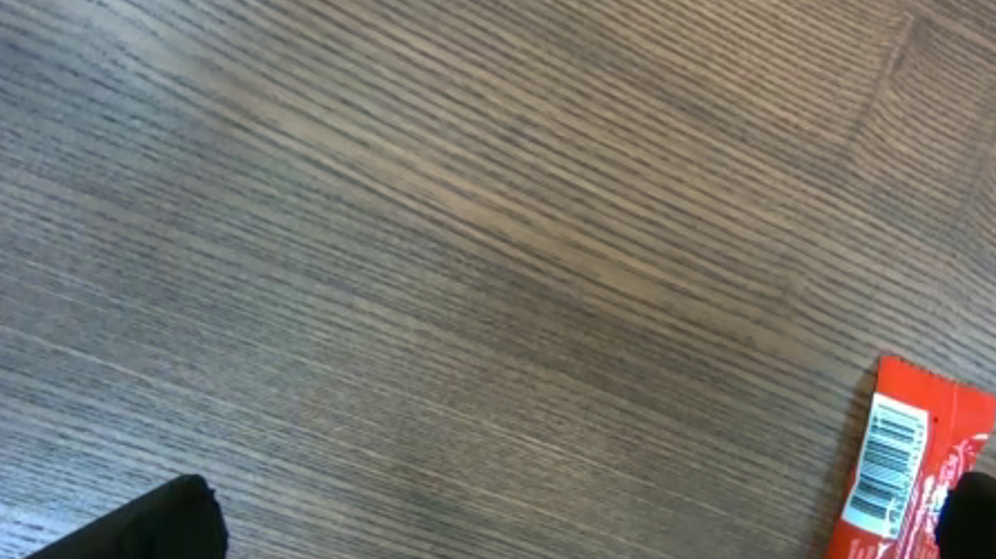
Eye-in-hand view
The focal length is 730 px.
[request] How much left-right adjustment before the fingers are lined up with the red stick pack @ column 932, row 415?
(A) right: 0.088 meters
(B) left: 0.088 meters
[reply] A
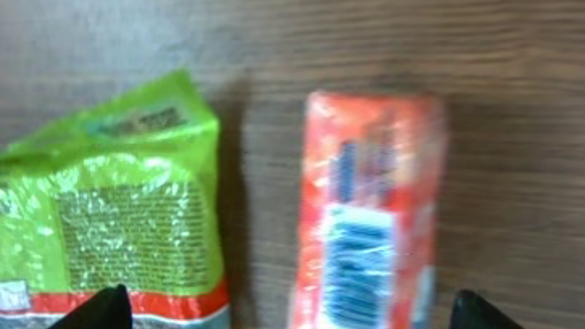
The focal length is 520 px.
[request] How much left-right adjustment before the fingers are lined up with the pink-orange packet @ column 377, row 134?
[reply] Right: 0.020 meters
